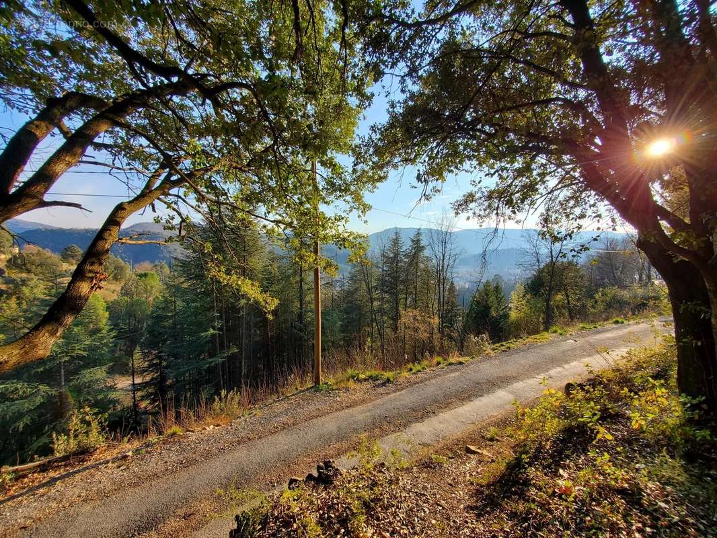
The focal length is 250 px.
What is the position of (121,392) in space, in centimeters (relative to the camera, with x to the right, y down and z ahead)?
(-1943, 1012, 2089)

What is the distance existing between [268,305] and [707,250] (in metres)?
6.98

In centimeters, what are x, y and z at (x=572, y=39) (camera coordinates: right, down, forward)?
(217, -234, 260)

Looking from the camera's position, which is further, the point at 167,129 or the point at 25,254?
the point at 25,254

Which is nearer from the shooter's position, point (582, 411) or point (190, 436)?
point (582, 411)

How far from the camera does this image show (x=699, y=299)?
3135 mm

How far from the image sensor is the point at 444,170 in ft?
14.0

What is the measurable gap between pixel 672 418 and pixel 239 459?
566cm

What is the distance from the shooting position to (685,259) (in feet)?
9.37

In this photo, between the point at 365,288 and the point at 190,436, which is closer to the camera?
the point at 190,436

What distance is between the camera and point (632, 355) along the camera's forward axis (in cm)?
536

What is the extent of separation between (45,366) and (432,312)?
92.4 feet

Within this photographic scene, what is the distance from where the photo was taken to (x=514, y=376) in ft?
21.6

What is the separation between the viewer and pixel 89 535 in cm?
281

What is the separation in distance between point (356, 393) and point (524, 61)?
668cm

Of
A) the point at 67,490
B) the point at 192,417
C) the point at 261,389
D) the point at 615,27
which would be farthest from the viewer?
the point at 261,389

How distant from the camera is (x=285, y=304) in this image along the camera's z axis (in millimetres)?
21188

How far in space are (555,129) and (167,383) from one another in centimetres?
2704

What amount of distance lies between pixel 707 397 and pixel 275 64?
606 cm

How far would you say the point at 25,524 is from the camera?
2947mm

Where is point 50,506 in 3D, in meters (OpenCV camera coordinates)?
(-3.86, 2.98, 3.20)

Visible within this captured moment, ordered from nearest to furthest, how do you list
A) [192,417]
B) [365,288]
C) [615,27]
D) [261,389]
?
[615,27]
[192,417]
[261,389]
[365,288]

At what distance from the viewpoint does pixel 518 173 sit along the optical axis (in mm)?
3168
